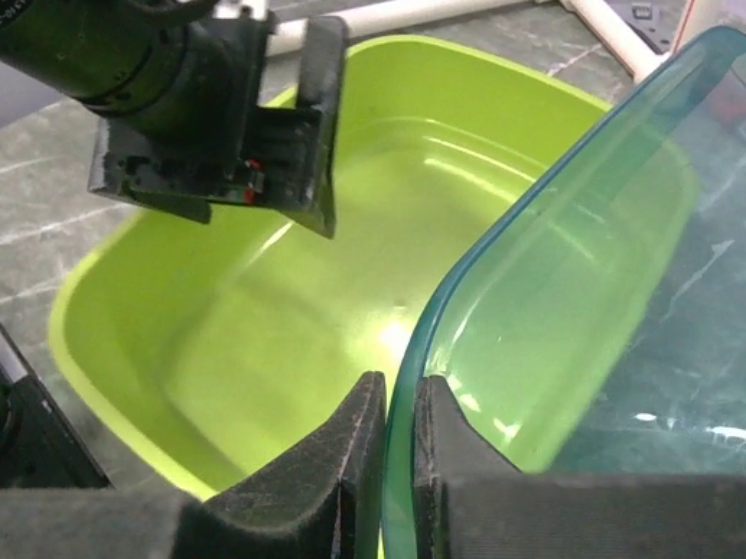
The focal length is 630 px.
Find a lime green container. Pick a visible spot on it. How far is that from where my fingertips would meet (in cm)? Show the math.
Where the fingertips would meet: pixel (406, 389), depth ≈ 14.9 cm
Lime green container: pixel (227, 319), depth ≈ 42.8 cm
Ahead = object depth − fingertip depth = 42.8 − 14.9 = 27.9 cm
Right of the fingertips ≈ -13.4 cm
Down from the fingertips ≈ -1.2 cm
Straight-line distance = √(ahead² + right² + down²) = √(27.9² + (-13.4)² + (-1.2)²) = 31.0 cm
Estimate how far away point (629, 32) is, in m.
0.577
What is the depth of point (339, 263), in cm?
45.5
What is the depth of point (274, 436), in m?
0.383
